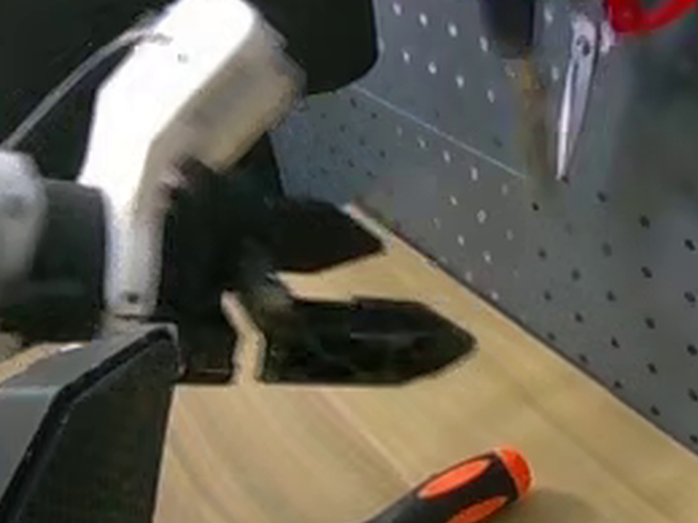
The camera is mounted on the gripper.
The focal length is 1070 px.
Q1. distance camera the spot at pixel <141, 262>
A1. 32.7 cm.

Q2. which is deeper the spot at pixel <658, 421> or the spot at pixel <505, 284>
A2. The farther one is the spot at pixel <505, 284>.

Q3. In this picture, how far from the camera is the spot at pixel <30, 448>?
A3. It's roughly 7.7 cm from the lens.

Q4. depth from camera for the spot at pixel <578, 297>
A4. It's 49.9 cm away.

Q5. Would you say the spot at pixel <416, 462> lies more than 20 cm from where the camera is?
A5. yes

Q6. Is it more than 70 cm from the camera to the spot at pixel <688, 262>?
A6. no

